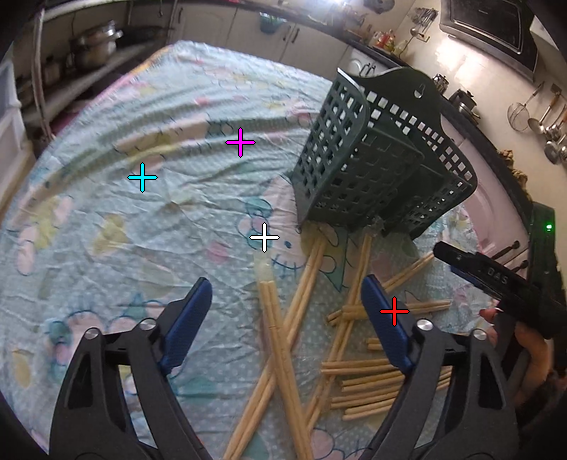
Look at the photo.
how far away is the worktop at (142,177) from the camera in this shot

Roughly 16.1 centimeters.

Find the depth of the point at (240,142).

Roughly 22.3 centimeters.

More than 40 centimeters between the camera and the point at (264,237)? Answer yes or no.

No.

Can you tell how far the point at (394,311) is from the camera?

Roughly 7.9 centimeters.

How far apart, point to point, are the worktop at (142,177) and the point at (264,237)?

Roughly 12.2 centimeters.

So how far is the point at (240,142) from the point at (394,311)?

Roughly 21.4 centimeters.

